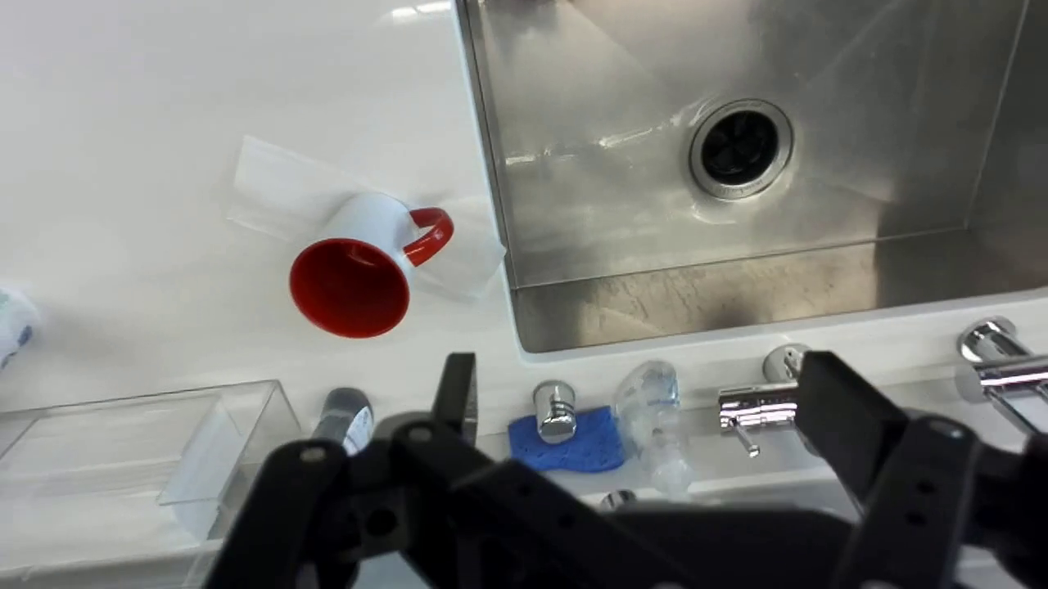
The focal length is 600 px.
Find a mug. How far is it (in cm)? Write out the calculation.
Pixel: (358, 263)
Edges: (324, 329), (401, 202)
Apparent size = sqrt((401 - 324)^2 + (329 - 202)^2) = 149 px
Actual size: about 12.7 cm
Distance = focal length * actual size / apparent size = 600 * 12.7 / 149 = 51.1 cm
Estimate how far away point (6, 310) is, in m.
0.548
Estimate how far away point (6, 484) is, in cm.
55.3
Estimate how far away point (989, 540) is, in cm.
11.5
